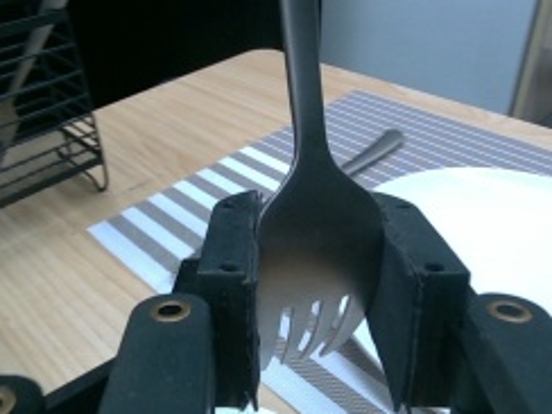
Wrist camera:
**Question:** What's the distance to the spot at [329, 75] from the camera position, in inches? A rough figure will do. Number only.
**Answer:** 21

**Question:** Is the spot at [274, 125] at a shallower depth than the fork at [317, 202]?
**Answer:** No.

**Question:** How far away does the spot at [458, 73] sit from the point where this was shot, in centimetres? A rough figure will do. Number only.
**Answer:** 150

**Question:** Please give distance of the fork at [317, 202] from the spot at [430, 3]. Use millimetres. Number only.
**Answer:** 1559

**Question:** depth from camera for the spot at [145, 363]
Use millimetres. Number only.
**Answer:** 51

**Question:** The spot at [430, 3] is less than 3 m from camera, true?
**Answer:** Yes.

